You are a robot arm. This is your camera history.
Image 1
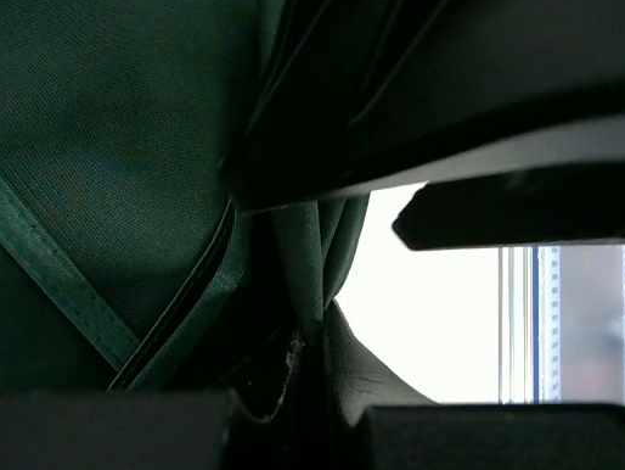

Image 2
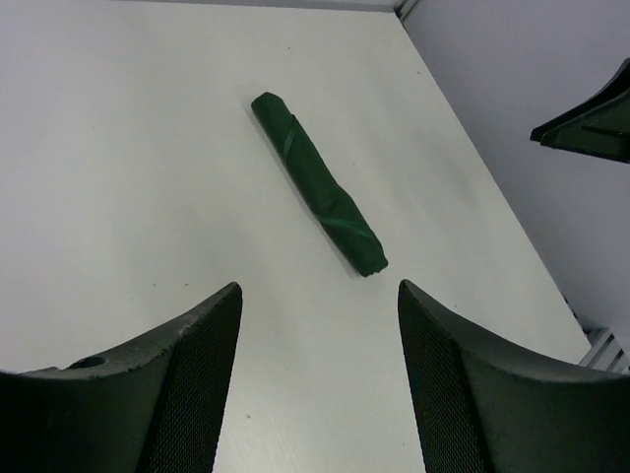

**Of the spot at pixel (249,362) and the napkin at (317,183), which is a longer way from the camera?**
The napkin at (317,183), I'd say.

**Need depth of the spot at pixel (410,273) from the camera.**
Looks like 51.7 cm.

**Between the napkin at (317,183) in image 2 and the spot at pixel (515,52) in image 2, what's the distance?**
Just about 46.1 cm.

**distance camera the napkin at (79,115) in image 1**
Roughly 10.0 cm.

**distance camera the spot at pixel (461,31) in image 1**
6.1 cm, roughly.

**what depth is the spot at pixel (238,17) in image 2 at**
54.3 cm.

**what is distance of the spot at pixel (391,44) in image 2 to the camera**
69.5 cm or so.

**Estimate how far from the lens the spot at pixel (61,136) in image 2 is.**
The spot at pixel (61,136) in image 2 sits about 37.3 cm away.

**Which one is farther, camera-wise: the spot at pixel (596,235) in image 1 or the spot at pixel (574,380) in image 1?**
The spot at pixel (574,380) in image 1 is deeper.

